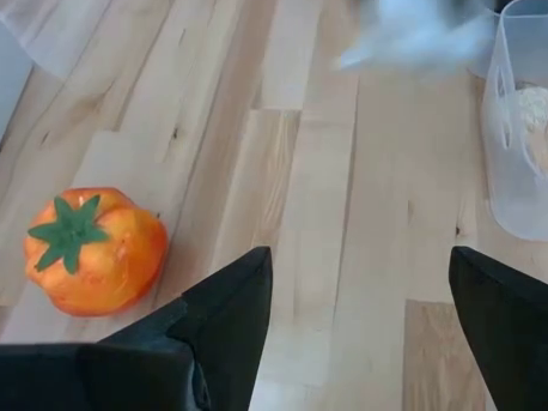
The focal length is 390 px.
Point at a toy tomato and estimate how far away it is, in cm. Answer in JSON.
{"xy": [97, 239], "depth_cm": 21.5}
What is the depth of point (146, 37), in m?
0.378
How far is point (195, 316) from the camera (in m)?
0.067
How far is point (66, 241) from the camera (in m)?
0.215
